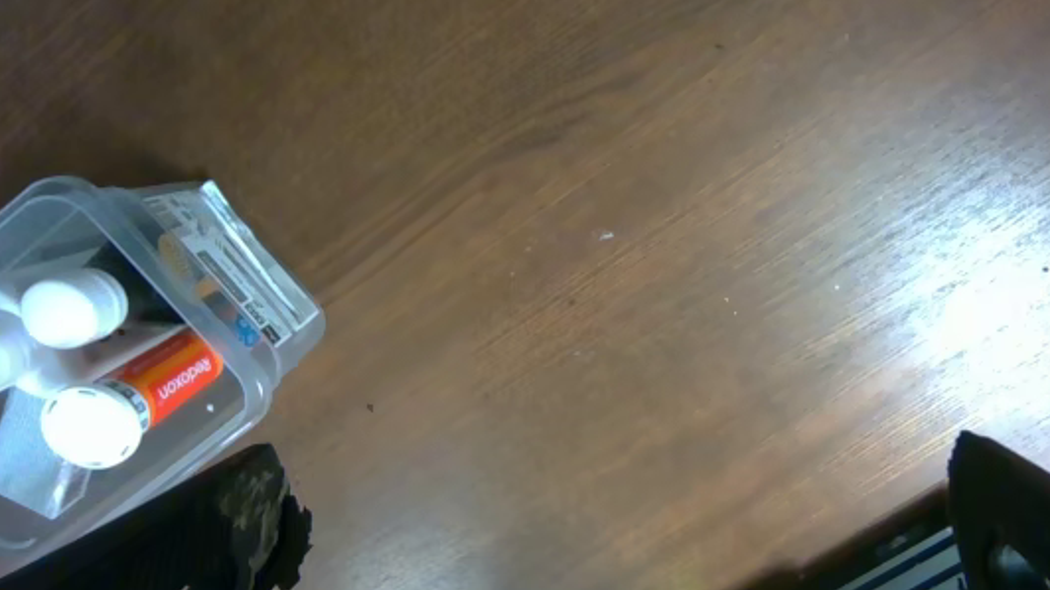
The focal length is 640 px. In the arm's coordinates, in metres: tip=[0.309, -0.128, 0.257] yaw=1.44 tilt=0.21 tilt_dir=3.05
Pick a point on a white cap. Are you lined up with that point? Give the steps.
White cap: at (74, 306)
Going straight down, the gripper lands at: (600, 205)
Gap right in the picture ≈ -0.208 m
Gap up in the picture ≈ -0.023 m
Picture right, in the arm's axes = (cos(yaw), sin(yaw)) = (cos(1.44), sin(1.44)) = (0.130, 0.991)
Picture up, in the arm's axes = (-sin(yaw), cos(yaw)) = (-0.991, 0.130)
Move = gap right * picture right + gap up * picture up = -0.208 * (0.130, 0.991) + (-0.023) * (-0.991, 0.130) = (-0.004, -0.209) m
Goal = tip + move = (0.309, -0.128) + (-0.004, -0.209) = (0.305, -0.337) m
Length of the move = sqrt((-0.004)^2 + (-0.209)^2) = 0.209 m
Lined up (within 0.02 m)? 0.209 >= 0.02, so no
